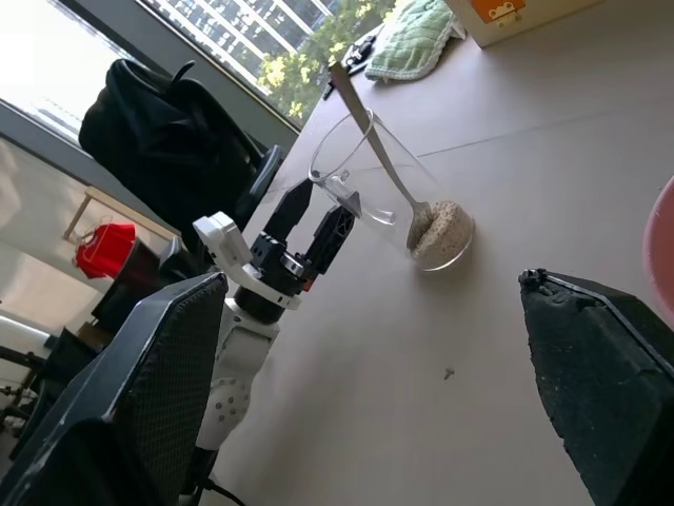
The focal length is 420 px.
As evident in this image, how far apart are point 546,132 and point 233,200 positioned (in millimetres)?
705

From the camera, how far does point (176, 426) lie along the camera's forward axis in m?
0.070

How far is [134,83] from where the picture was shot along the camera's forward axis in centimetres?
80.7

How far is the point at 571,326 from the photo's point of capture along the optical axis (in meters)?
0.077

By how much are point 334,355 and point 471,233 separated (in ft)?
0.524

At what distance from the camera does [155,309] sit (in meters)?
0.072

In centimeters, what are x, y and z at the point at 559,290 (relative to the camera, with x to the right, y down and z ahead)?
(4.5, 0.7, 8.2)

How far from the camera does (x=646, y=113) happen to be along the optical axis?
26.4 cm

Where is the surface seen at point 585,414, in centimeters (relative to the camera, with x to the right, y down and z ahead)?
(4.4, 2.8, 7.3)

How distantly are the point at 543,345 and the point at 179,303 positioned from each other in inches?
2.94

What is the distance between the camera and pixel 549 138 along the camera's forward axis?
31.6 cm

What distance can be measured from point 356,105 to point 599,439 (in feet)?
0.775

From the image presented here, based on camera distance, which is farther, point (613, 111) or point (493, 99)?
point (493, 99)

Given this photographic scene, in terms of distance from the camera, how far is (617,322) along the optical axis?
66mm

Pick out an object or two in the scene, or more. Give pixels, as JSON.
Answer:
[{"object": "mug", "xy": [385, 195]}]

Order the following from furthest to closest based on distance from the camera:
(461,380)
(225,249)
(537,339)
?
1. (225,249)
2. (461,380)
3. (537,339)

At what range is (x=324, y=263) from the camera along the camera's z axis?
0.353m

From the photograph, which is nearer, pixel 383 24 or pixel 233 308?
pixel 233 308
